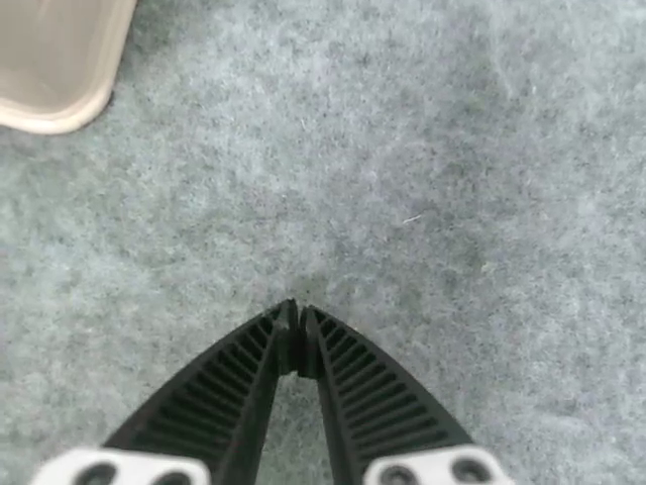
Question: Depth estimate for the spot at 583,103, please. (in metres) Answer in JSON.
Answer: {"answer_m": 0.174}

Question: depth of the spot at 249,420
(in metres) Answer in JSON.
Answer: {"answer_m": 0.089}

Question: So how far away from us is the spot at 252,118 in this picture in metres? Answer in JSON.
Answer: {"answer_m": 0.151}

